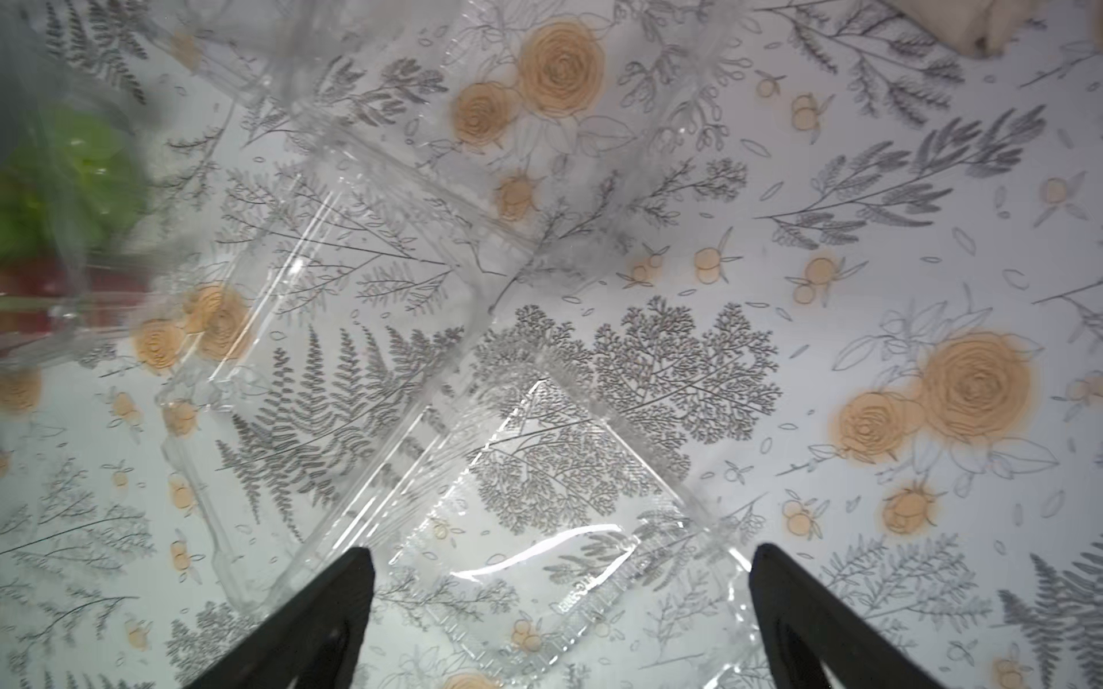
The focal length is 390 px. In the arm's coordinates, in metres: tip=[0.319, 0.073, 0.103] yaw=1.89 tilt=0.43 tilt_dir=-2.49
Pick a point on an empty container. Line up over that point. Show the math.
Empty container: at (538, 476)
Spot straight below the gripper: (586, 447)
Error right in the picture ≈ -0.024 m
Error up in the picture ≈ -0.015 m
Picture right, in the arm's axes = (cos(yaw), sin(yaw)) = (cos(1.89), sin(1.89)) = (-0.314, 0.949)
Picture up, in the arm's axes = (-sin(yaw), cos(yaw)) = (-0.949, -0.314)
Move = error right · picture right + error up · picture up = -0.024 · (-0.314, 0.949) + (-0.015) · (-0.949, -0.314) = (0.022, -0.018) m
Target = tip + move = (0.319, 0.073) + (0.022, -0.018) = (0.341, 0.055) m
Length of the move = √(0.022² + (-0.018)²) = 0.028 m
Lined up before the move (within 0.02 m)? 0.028 ≥ 0.02, so no
